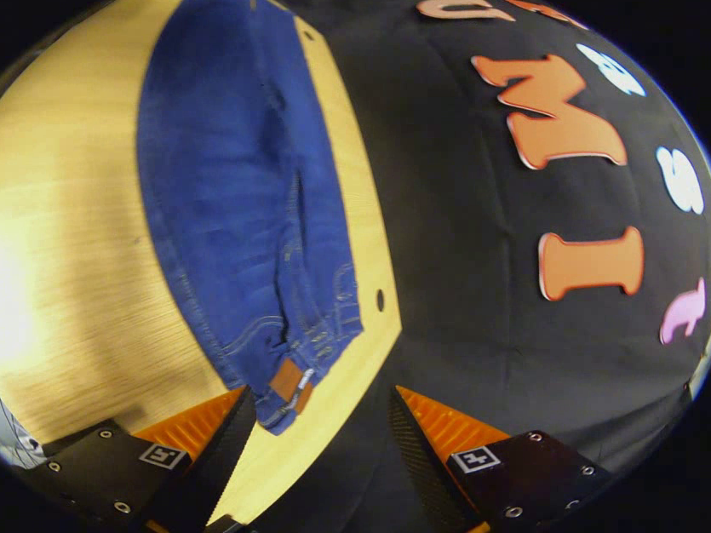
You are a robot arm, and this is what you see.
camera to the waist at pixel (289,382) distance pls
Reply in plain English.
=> The waist at pixel (289,382) is at a depth of 24.2 centimeters.
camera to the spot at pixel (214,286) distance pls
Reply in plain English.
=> The spot at pixel (214,286) is at a depth of 19.7 centimeters.
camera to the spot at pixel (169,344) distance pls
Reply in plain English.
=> The spot at pixel (169,344) is at a depth of 15.1 centimeters.
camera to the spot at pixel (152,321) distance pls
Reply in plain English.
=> The spot at pixel (152,321) is at a depth of 14.3 centimeters.
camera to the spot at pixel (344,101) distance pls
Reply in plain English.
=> The spot at pixel (344,101) is at a depth of 54.4 centimeters.
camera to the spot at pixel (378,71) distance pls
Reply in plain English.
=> The spot at pixel (378,71) is at a depth of 49.9 centimeters.
